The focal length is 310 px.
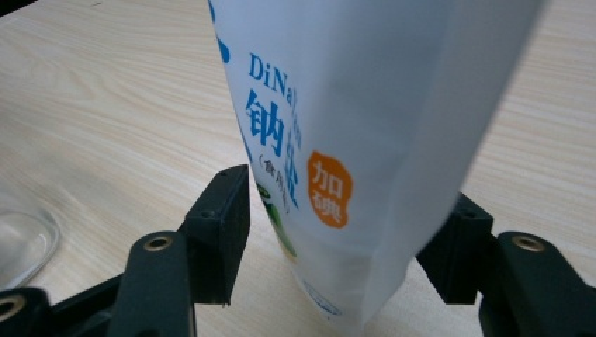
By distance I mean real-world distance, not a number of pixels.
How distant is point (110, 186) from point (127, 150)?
33mm

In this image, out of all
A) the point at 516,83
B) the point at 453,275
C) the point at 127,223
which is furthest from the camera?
the point at 516,83

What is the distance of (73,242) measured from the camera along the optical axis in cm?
18.4

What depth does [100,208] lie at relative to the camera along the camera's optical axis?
198 mm

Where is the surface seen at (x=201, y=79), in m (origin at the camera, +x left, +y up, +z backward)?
(0.088, 0.082, -0.280)

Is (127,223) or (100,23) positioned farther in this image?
(100,23)

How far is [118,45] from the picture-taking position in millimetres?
338

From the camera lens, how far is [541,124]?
0.207 meters

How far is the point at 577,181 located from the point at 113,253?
0.898 ft

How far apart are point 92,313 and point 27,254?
0.174 meters

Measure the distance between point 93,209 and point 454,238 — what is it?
0.212m

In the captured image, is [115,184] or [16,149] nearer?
[115,184]

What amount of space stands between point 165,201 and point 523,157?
0.230 metres

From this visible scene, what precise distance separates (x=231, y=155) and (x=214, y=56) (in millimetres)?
137

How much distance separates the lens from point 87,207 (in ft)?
0.657

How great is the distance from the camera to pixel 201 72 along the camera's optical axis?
288 mm

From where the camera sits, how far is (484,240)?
7.1 cm

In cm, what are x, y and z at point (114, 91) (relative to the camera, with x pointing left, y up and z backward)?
(16.9, 7.1, -28.1)

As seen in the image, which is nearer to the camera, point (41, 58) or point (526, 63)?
point (526, 63)

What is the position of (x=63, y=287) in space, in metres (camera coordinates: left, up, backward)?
(0.129, -0.066, -0.167)

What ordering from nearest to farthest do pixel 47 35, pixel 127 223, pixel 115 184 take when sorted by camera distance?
pixel 127 223 < pixel 115 184 < pixel 47 35

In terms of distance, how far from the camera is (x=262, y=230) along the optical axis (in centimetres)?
17.7

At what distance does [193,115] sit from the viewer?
0.248 meters
